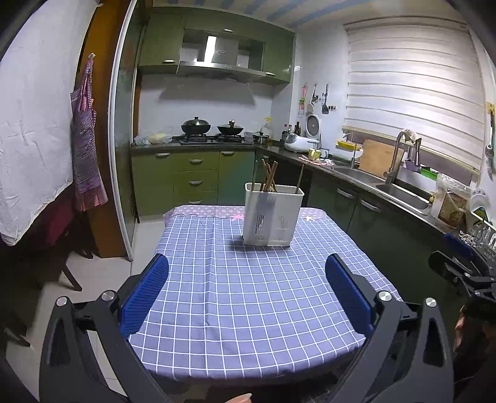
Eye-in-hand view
Toward the white ribbed container near (271, 213), the blue checked cloth near (238, 311) must move in the image in this vertical direction: up.
Pushing the white ribbed container near (271, 213) to the blue checked cloth near (238, 311) moves it, in depth from the camera, closer
